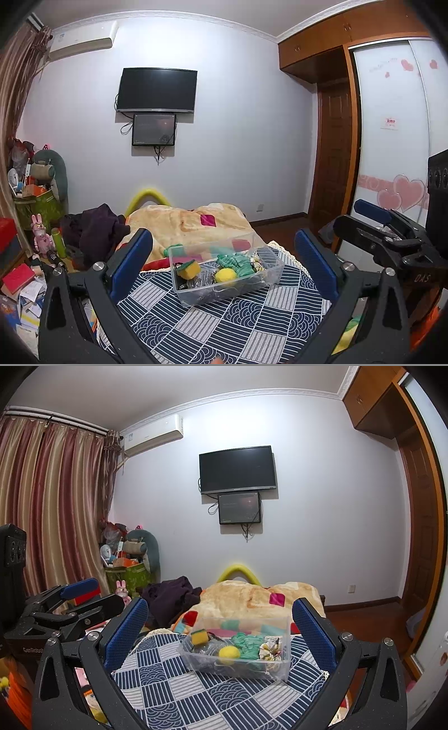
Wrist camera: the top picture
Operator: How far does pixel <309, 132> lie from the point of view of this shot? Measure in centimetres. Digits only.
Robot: 218.3
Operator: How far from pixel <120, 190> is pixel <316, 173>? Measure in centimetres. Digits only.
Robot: 244.5
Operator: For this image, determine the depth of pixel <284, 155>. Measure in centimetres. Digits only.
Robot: 207.5
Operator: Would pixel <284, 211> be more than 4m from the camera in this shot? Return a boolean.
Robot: false
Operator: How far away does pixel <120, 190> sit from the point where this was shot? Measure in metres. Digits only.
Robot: 1.420
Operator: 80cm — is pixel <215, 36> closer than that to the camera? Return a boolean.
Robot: false
